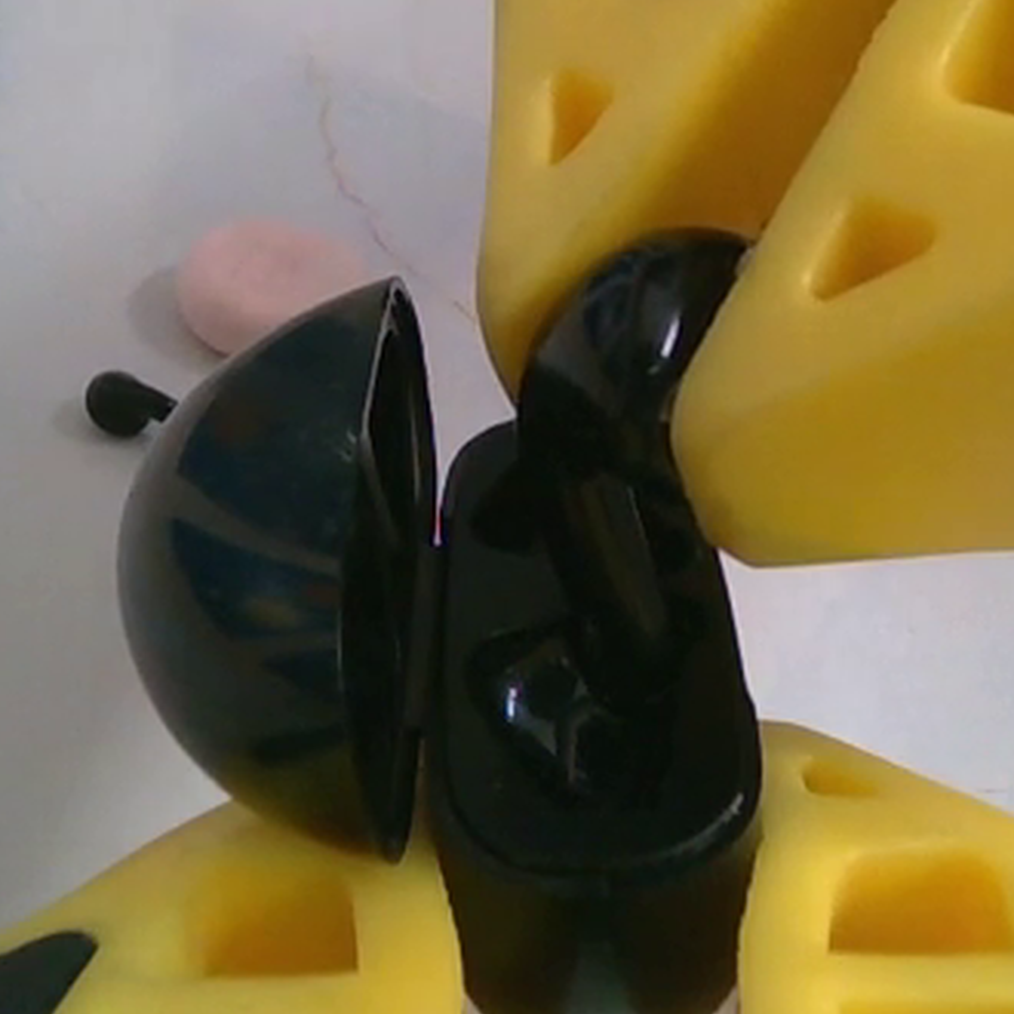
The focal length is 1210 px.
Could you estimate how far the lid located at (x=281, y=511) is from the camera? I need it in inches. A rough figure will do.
~3 in
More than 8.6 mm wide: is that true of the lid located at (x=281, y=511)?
yes
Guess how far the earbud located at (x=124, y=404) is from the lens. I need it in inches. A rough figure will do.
~11 in
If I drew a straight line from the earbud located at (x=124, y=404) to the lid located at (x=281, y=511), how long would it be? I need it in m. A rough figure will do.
~0.22 m
